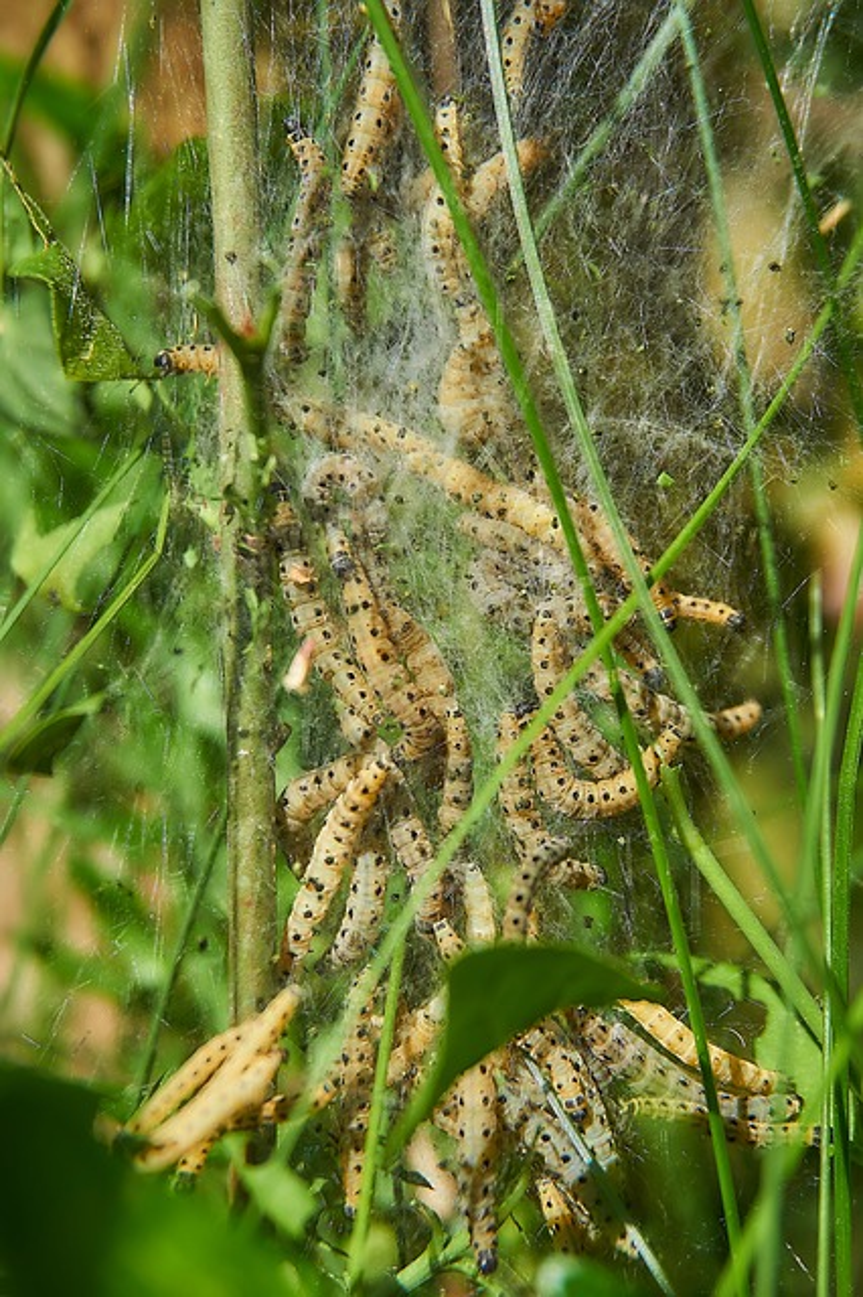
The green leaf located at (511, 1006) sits 12 cm from the camera.
